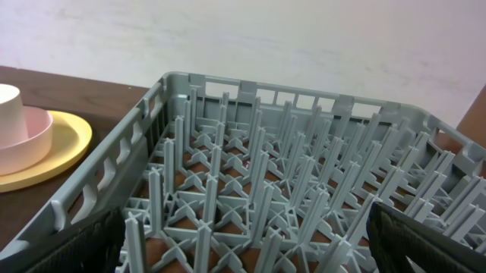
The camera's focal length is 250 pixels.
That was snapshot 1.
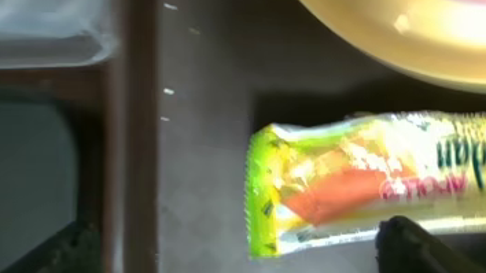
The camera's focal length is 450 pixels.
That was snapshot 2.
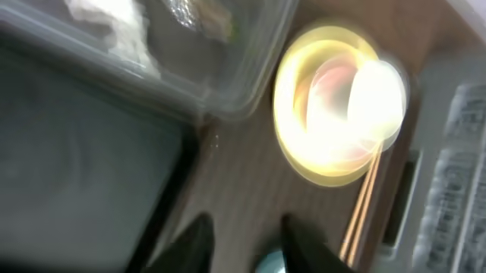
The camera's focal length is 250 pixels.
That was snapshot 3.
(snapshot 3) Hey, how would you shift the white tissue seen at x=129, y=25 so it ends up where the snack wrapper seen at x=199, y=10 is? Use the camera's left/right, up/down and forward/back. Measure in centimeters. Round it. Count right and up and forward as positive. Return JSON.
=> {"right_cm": 6, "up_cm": 2, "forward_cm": 2}
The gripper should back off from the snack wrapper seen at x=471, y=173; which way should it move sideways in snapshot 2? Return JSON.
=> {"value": "left"}
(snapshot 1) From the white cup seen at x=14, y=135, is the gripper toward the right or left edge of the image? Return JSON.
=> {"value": "right"}
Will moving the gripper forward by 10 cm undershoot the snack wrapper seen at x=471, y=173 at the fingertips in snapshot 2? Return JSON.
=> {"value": false}
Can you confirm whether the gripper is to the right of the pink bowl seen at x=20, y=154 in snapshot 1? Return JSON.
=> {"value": true}
